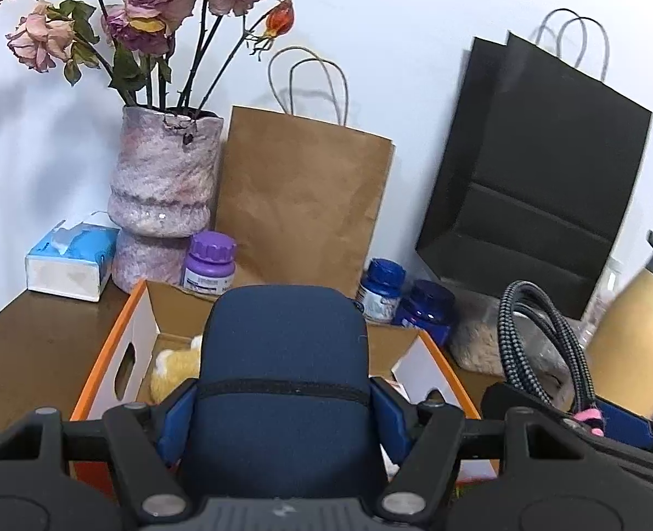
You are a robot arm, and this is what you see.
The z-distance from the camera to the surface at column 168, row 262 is 48cm.
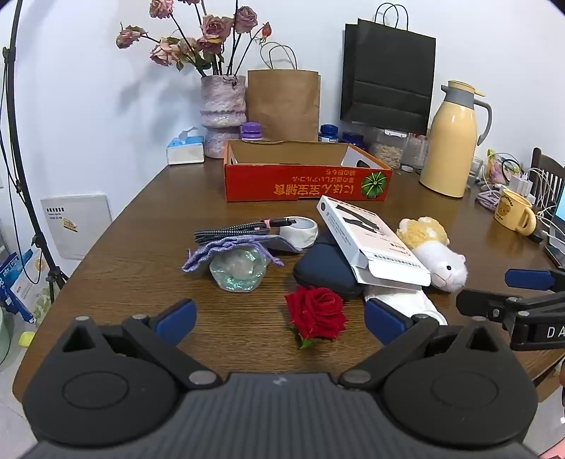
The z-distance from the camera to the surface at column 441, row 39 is 60cm.
